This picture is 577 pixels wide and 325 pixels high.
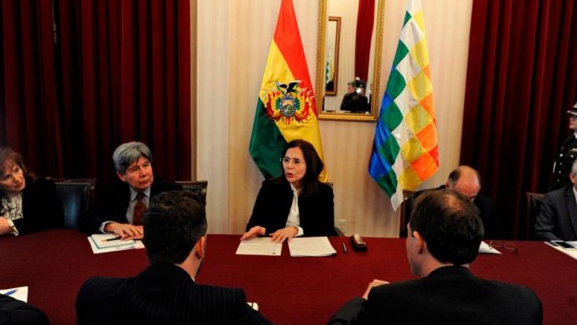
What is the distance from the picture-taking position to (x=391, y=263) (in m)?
1.91

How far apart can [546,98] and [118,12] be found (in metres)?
3.64

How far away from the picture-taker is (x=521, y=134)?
12.3 feet

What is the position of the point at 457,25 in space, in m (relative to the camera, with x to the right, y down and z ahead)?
(1.48, -1.19, 3.74)

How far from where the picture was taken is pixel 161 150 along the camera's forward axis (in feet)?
11.3

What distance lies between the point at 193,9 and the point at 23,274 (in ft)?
8.06

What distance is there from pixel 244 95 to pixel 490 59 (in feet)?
6.98

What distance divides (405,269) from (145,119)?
7.88 feet

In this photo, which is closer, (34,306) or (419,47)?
(34,306)

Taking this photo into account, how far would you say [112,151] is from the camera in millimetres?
3420

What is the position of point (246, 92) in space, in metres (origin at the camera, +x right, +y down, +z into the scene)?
(-0.36, -0.60, 3.68)

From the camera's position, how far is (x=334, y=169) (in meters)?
3.86

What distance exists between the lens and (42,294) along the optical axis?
1513 millimetres

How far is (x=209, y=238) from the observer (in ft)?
7.22

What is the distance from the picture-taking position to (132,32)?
10.8 ft

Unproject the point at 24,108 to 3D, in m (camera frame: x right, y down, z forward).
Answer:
(-2.02, -0.41, 3.28)

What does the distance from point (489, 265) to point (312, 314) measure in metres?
0.98

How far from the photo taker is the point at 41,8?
3.15m

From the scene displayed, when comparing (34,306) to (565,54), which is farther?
(565,54)

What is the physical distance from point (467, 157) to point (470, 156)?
3 cm

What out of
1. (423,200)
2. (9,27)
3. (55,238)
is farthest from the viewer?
(9,27)

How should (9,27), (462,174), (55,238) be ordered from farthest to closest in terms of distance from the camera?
(9,27) > (462,174) > (55,238)
